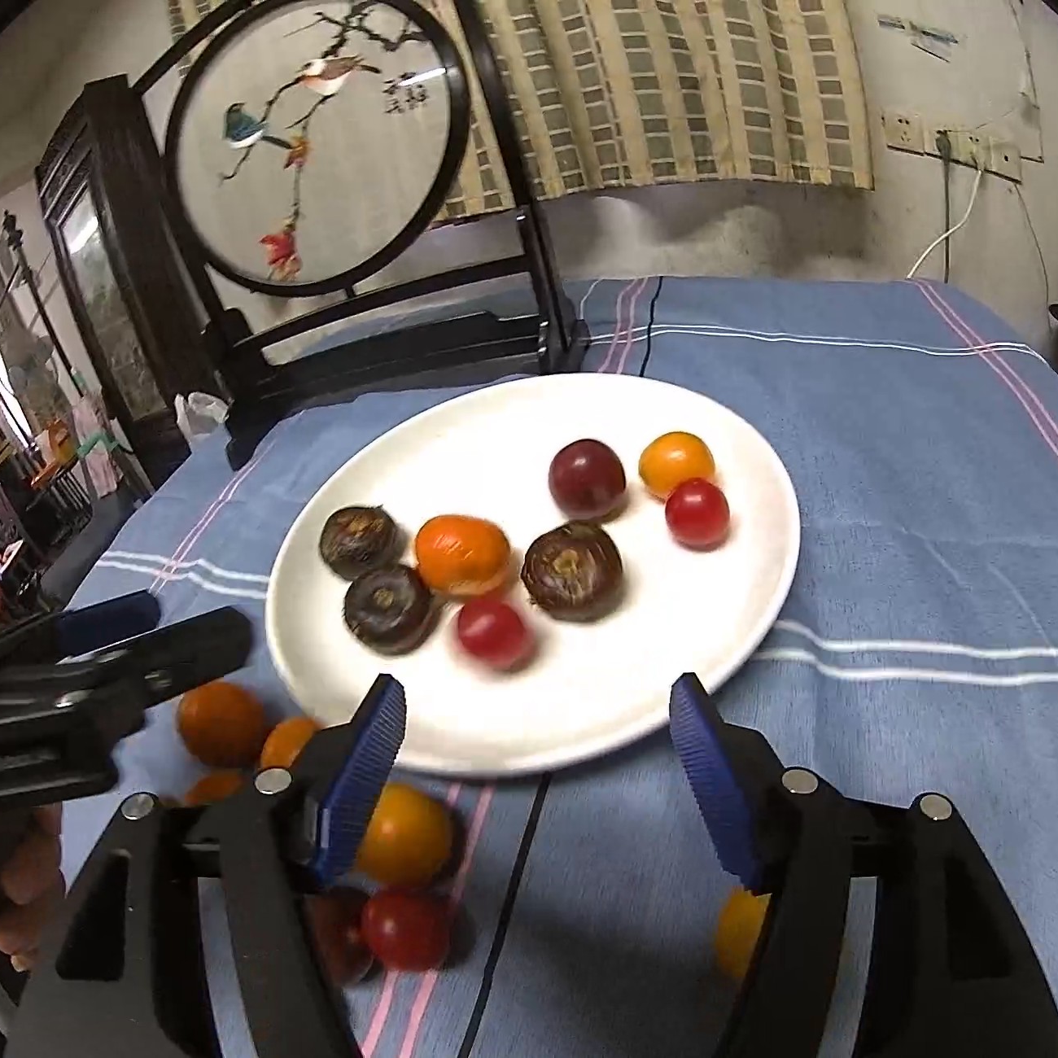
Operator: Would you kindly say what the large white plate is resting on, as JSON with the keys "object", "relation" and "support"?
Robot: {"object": "white plate", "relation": "on", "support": "blue striped cloth"}
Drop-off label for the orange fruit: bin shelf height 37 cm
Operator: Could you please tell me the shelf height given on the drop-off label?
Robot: 37 cm
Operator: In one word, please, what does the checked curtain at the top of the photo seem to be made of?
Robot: Fabric
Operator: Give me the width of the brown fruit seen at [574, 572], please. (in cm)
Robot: 4.0 cm
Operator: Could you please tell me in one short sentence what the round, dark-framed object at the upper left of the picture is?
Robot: It is a decorative panel on a stand, showing birds on a flowering branch.
